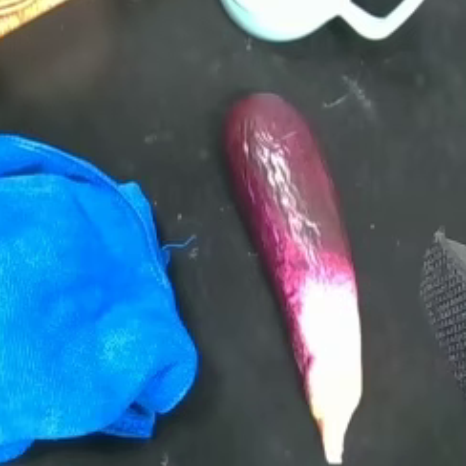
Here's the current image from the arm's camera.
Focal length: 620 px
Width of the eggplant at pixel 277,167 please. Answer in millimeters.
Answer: 34 millimeters or so.
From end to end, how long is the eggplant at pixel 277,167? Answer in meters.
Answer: It comes to about 0.151 meters.
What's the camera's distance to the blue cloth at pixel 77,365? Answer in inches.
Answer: Looks like 9.2 inches.
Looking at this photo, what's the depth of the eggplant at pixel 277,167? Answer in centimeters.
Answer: Depth: 27.7 centimeters.
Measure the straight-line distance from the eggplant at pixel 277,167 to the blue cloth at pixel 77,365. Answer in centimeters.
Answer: Just about 12.7 centimeters.
